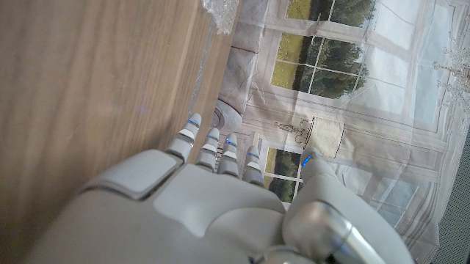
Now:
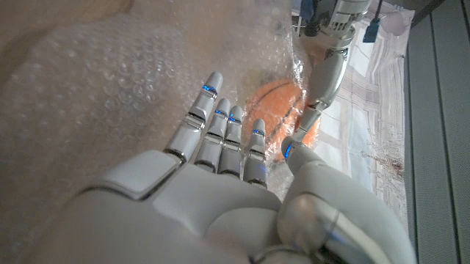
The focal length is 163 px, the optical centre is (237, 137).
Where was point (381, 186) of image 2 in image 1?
[448, 100]
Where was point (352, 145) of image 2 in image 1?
[424, 55]
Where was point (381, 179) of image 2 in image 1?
[450, 92]
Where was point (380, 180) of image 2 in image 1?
[448, 93]
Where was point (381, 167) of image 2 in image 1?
[454, 79]
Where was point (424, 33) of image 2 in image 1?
out of view
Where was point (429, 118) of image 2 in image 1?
out of view
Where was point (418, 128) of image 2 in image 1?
out of view
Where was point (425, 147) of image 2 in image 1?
out of view
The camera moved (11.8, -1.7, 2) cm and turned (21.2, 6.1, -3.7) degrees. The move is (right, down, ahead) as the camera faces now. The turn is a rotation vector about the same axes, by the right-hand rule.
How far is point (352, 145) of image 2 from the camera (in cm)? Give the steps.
Match in image 1: (424, 55)
Lens distortion: small, but non-square pixels can throw off triangulation
Estimated depth: about 61.7 cm
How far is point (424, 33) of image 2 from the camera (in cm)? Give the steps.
Match in image 1: out of view, so can't triangulate
Estimated depth: about 153.3 cm
